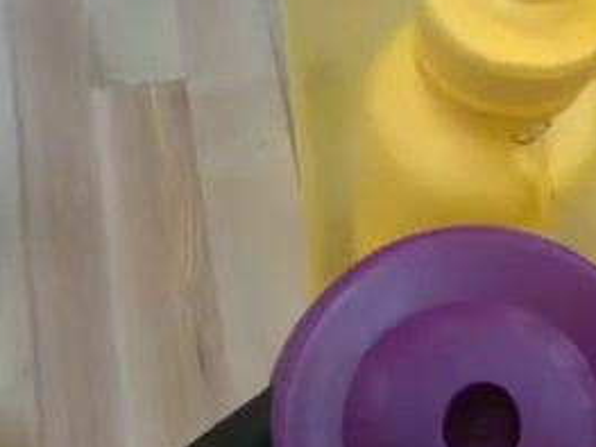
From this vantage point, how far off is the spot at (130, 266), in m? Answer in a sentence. The image puts the spot at (130, 266) at a depth of 0.333 metres.
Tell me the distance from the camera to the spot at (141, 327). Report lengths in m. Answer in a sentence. From the viewpoint of this photo, the spot at (141, 327) is 0.321 metres away.
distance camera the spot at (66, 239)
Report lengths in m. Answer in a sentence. The distance between the camera and the spot at (66, 239) comes out to 0.339 metres.
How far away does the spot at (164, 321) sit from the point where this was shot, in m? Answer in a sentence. In camera coordinates, the spot at (164, 321) has a depth of 0.322 metres.
